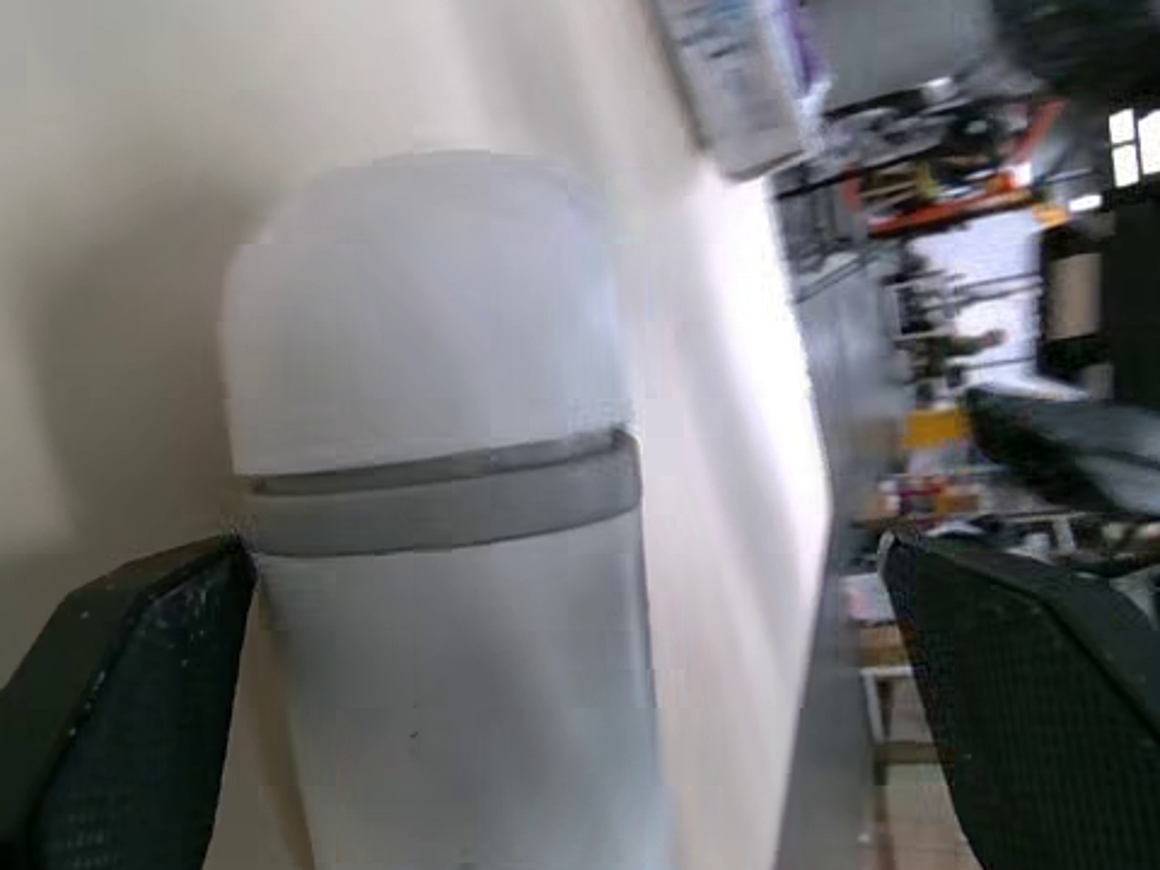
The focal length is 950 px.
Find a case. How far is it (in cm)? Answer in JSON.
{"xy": [445, 639], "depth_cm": 8.8}
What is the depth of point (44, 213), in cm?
10.2
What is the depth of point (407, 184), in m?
0.090
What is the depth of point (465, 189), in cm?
9.0
